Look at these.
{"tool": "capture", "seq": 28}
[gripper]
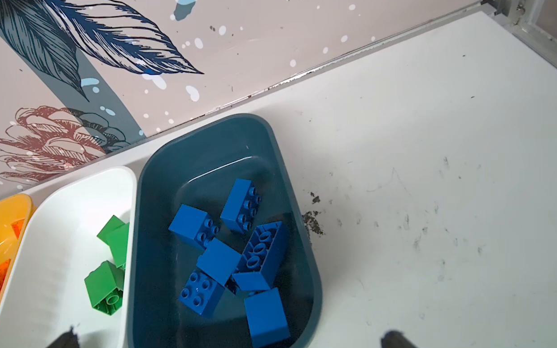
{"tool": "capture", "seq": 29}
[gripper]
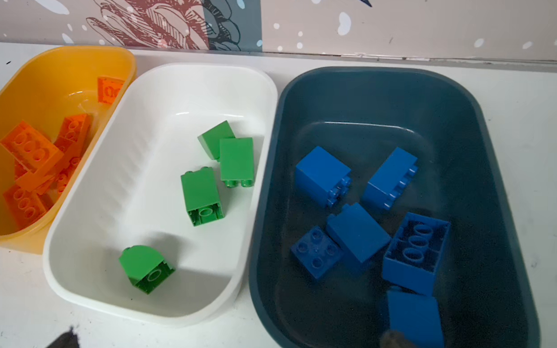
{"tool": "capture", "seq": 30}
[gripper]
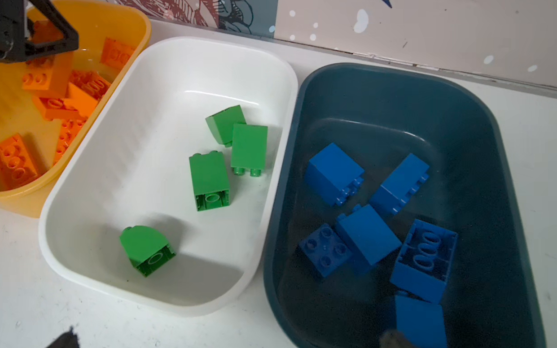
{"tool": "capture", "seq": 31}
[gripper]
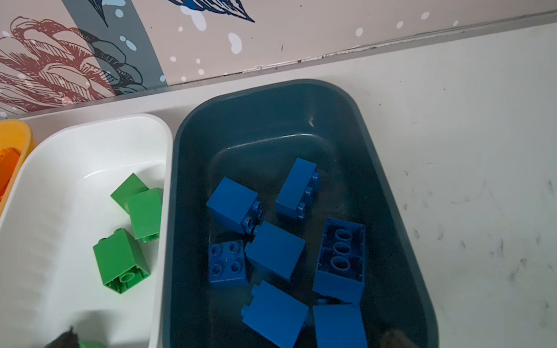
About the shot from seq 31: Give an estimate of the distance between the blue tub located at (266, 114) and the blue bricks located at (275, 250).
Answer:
Roughly 13.4 cm.
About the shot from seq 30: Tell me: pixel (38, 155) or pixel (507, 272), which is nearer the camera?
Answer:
I'd say pixel (507, 272).
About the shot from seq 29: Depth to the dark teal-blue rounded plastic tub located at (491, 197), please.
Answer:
That's 23.7 cm.
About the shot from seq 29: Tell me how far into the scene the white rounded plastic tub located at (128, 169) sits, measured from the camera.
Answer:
I'd estimate 30.4 cm.
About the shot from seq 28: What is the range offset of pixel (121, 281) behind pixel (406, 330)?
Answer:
Looks like 5.8 cm.
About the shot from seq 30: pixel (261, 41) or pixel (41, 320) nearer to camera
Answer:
The closer one is pixel (41, 320).
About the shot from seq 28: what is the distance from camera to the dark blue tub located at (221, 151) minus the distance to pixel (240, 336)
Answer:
Just about 9.8 cm.
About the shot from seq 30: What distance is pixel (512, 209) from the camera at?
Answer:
Estimated at 24.0 cm.
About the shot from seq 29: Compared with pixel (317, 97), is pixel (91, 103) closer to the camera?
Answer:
No
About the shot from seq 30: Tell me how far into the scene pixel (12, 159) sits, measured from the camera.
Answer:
Somewhere near 26.6 cm.
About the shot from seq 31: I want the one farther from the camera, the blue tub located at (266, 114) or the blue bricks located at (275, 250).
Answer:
The farther one is the blue tub.
